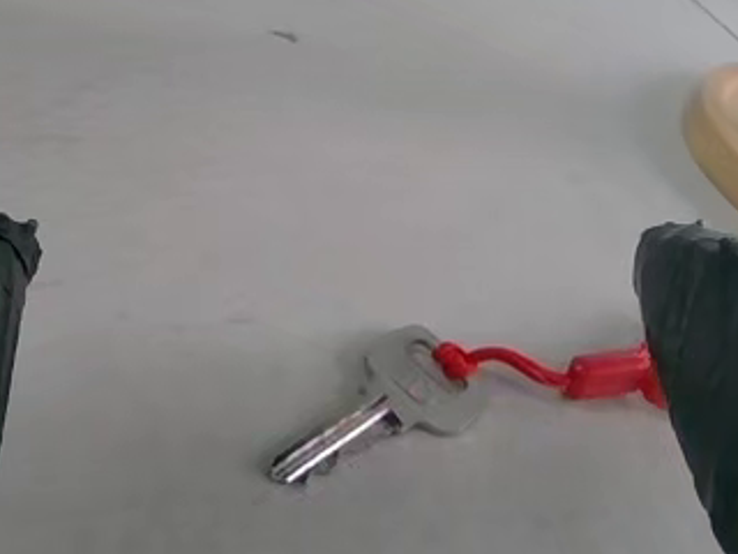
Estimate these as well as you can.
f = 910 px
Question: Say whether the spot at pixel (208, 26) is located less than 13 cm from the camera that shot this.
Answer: nope

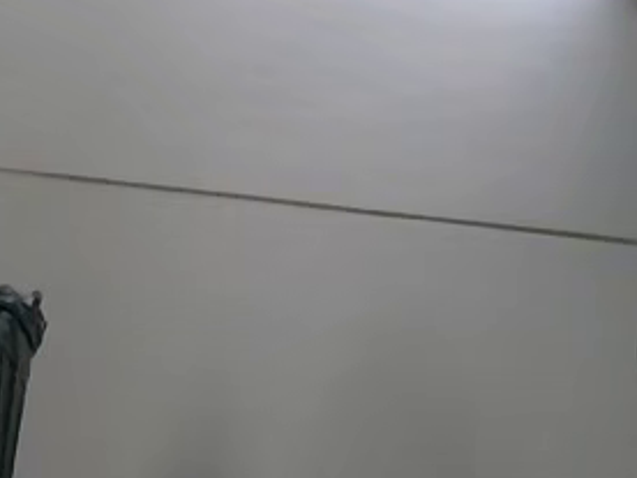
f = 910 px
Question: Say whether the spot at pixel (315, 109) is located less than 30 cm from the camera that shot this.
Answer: yep

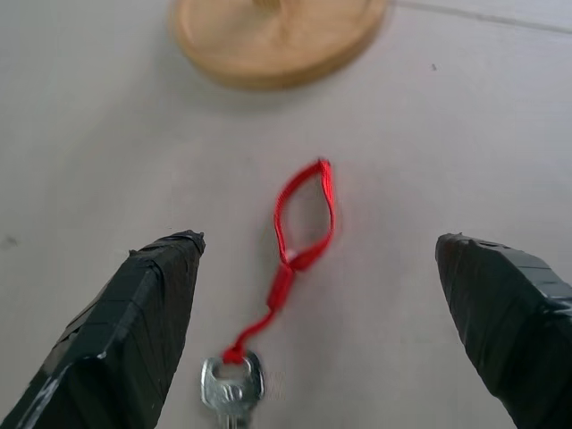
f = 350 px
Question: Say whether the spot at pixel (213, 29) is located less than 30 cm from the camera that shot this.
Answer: yep

